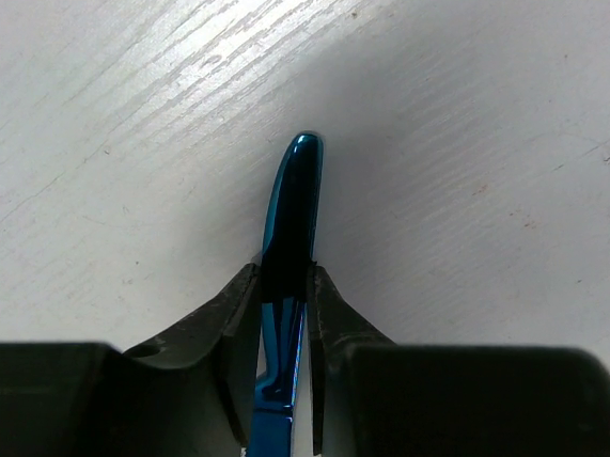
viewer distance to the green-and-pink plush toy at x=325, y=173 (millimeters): Green-and-pink plush toy not found.
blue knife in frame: Yes.
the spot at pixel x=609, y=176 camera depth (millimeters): 136
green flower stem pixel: Can't see any green flower stem.
